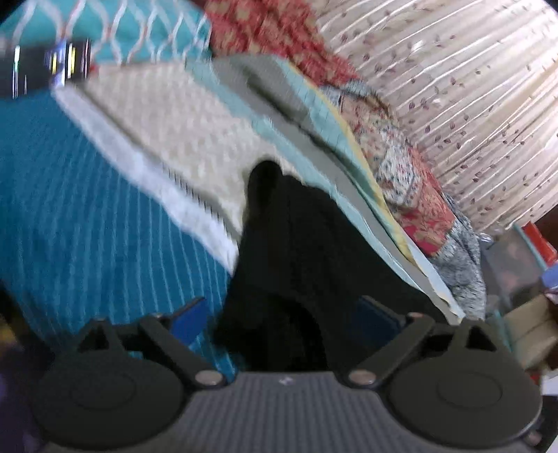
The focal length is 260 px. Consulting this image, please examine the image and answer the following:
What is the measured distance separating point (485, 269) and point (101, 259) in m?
1.595

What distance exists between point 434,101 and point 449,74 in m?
0.183

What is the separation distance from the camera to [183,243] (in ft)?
0.753

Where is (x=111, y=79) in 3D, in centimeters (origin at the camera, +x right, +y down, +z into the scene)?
(-26.3, -24.1, 27.1)

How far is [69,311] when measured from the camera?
0.131 metres

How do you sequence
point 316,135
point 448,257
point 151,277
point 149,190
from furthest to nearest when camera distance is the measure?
point 448,257
point 316,135
point 149,190
point 151,277

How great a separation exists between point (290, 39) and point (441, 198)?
0.776 m

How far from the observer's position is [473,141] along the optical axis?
105.2cm

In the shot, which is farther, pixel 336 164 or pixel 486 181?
pixel 486 181

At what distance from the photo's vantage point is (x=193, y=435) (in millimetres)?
39

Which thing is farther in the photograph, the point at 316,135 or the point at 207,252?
the point at 316,135

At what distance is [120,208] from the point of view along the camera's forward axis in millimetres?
201

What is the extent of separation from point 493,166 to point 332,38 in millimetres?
1109

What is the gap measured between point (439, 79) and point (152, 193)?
4.452ft

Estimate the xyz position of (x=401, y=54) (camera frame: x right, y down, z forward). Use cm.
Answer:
(56.1, -88.8, 92.1)

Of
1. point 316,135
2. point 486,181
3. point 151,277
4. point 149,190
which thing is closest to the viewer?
point 151,277

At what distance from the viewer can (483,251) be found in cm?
122.6

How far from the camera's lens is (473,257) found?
35.16 inches

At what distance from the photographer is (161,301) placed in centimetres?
18.5

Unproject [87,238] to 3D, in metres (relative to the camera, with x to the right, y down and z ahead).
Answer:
(-0.160, 0.000, 0.166)

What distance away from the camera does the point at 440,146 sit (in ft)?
3.773

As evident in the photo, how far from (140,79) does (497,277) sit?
5.273 ft
